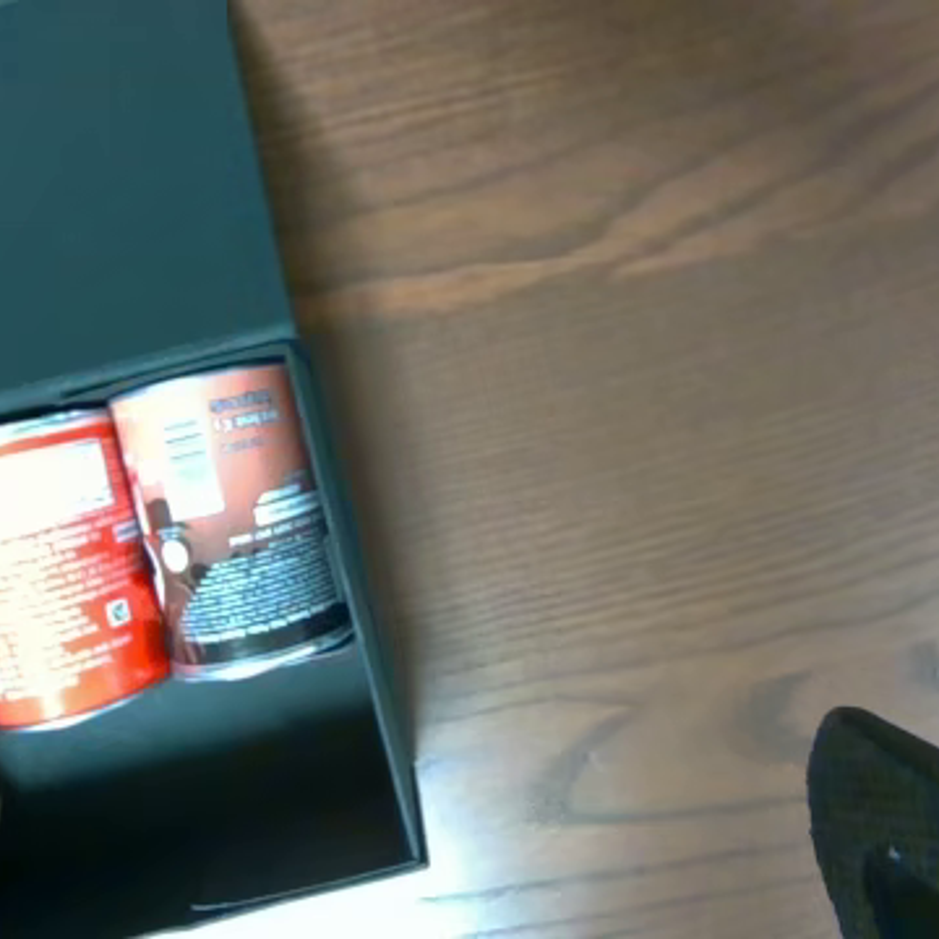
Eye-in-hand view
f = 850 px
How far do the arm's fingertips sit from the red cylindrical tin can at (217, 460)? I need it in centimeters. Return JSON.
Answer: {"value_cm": 19.5}
